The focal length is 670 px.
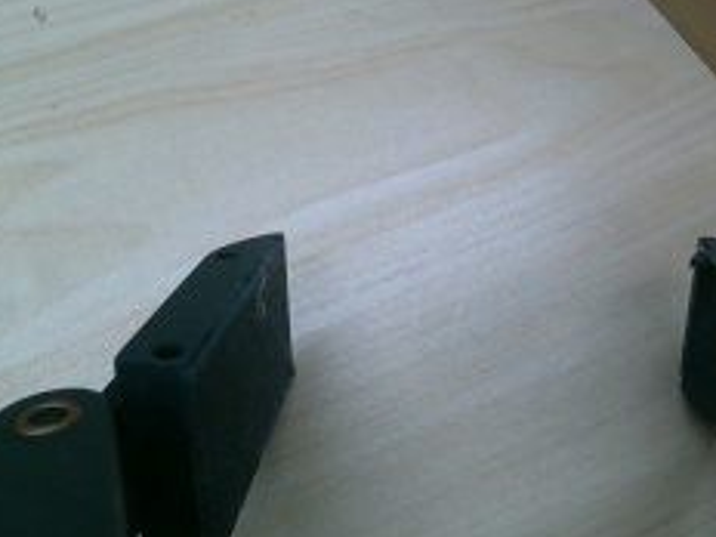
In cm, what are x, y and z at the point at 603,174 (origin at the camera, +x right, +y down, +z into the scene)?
(4.6, -1.8, 12.0)

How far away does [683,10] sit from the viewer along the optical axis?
13.0 cm

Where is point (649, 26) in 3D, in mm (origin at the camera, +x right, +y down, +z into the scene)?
(63, -52, 137)

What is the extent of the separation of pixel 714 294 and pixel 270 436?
0.065 m

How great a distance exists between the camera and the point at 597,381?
0.102 meters

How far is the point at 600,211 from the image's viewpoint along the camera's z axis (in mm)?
116

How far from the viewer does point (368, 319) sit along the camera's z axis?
0.111m

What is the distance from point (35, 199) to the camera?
13.0 cm

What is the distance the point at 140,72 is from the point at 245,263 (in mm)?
76

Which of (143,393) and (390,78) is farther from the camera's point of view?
(390,78)

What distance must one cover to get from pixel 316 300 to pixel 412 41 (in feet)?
0.205

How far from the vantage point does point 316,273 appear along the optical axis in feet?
0.381

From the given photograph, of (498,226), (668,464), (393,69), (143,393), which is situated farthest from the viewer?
(393,69)

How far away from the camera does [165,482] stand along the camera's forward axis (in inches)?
2.75

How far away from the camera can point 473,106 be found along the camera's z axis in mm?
130

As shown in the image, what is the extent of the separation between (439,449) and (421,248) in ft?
0.114

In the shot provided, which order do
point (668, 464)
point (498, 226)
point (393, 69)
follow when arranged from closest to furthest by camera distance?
point (668, 464)
point (498, 226)
point (393, 69)

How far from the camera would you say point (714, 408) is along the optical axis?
0.089 m

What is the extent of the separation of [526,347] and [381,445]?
28 millimetres

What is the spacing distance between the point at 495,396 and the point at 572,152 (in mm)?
50

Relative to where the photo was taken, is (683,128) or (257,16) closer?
(683,128)

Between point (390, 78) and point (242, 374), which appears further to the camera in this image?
point (390, 78)

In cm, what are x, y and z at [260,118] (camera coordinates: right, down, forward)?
(-1.9, -2.9, 13.4)
